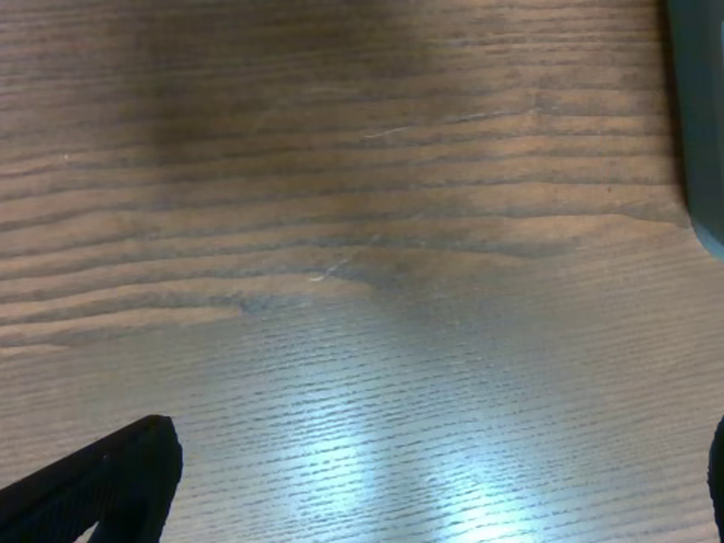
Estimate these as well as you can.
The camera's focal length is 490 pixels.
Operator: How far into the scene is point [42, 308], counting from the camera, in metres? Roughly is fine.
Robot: 0.22m
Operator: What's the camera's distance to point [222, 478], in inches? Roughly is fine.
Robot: 9in
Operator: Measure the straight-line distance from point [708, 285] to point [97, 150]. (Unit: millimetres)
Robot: 303mm
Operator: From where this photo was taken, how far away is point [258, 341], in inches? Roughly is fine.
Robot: 9in
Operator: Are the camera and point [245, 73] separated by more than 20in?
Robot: no
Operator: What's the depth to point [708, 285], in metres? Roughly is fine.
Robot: 0.24m
